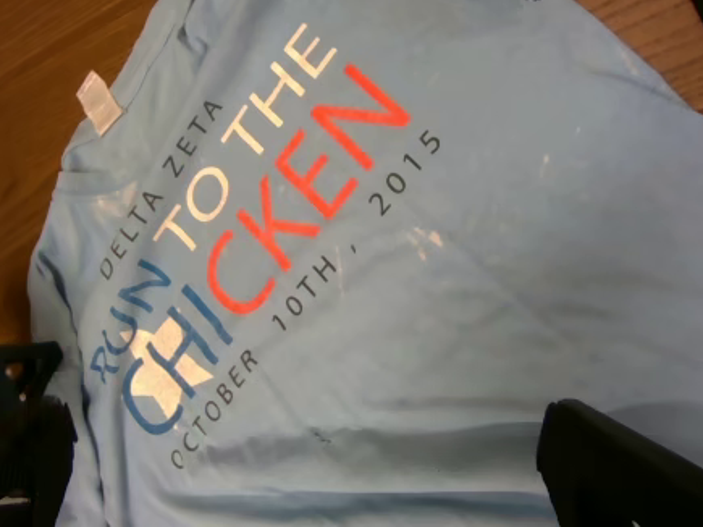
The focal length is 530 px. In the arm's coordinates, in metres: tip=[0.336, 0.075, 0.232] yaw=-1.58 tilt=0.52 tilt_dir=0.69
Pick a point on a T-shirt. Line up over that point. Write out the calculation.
T-shirt: pixel (409, 227)
Where the gripper would land: (443, 275)
Error right in the image ≈ -0.021 m
Error up in the image ≈ 0.030 m
Image right, in the arm's axes = (cos(yaw), sin(yaw)) = (cos(-1.58), sin(-1.58)) = (-0.009, -1.000)
Image up, in the arm's axes = (-sin(yaw), cos(yaw)) = (1.000, -0.009)
Move = error right × image right + error up × image up = -0.021 × (-0.009, -1.000) + 0.030 × (1.000, -0.009) = (0.030, 0.021) m
New position = tip + move = (0.336, 0.075) + (0.030, 0.021) = (0.366, 0.096) m
Length of the move = √(0.030² + 0.021²) = 0.037 m
Lined up before moving (within 0.02 m)? 0.037 ≥ 0.02, so no
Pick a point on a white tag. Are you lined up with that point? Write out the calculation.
White tag: pixel (101, 105)
Where the gripper would land: (443, 275)
Error right in the image ≈ -0.265 m
Error up in the image ≈ 0.123 m
Image right, in the arm's axes = (cos(yaw), sin(yaw)) = (cos(-1.58), sin(-1.58)) = (-0.009, -1.000)
Image up, in the arm's axes = (-sin(yaw), cos(yaw)) = (1.000, -0.009)
Move = error right × image right + error up × image up = -0.265 × (-0.009, -1.000) + 0.123 × (1.000, -0.009) = (0.125, 0.264) m
New position = tip + move = (0.336, 0.075) + (0.125, 0.264) = (0.461, 0.339) m
Length of the move = √(0.125² + 0.264²) = 0.292 m
Lined up (within 0.02 m)? 0.292 ≥ 0.02, so no
